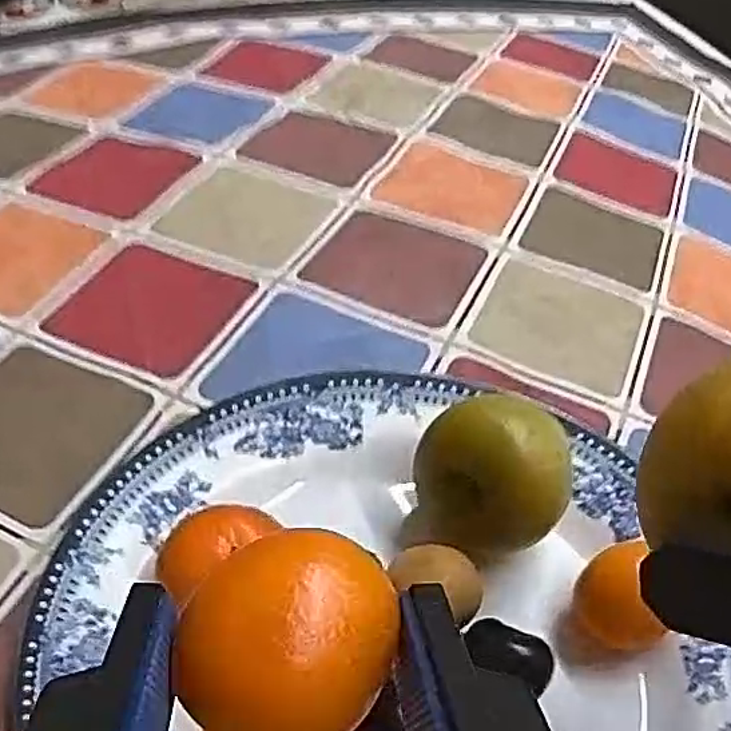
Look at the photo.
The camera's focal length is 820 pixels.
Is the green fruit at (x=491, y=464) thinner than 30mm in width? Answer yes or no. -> No.
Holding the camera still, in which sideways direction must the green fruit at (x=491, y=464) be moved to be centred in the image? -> Left.
